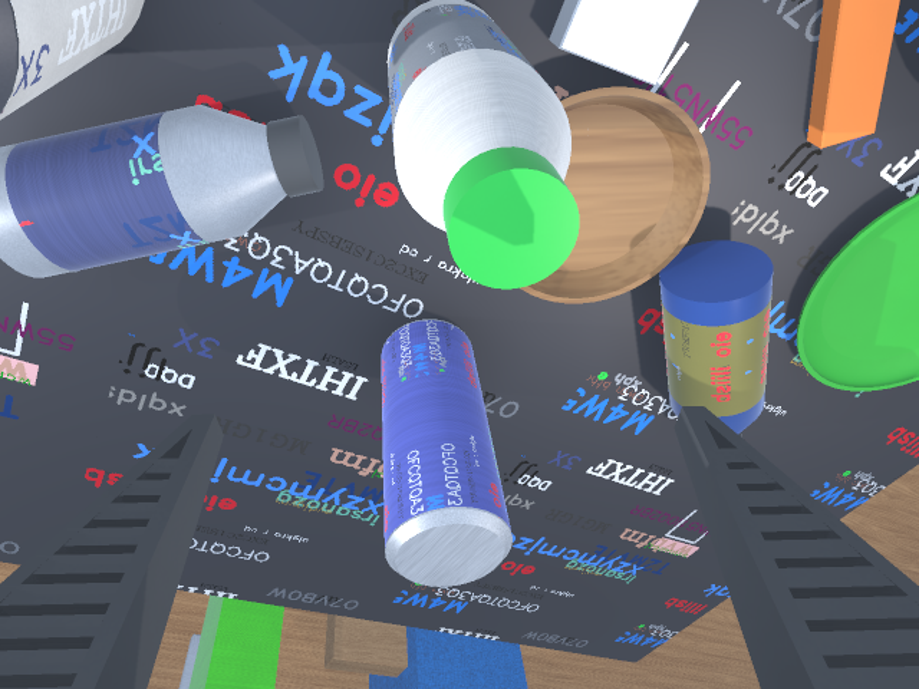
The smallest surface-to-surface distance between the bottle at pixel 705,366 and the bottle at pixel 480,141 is 12.1 centimeters.
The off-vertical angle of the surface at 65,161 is 36°.
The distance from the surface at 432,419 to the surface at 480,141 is 15.1 centimeters.
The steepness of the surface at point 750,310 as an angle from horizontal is 13°.
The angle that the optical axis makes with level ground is 51°.
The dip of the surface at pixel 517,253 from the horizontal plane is 0°.
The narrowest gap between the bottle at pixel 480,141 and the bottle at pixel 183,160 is 3.6 centimeters.
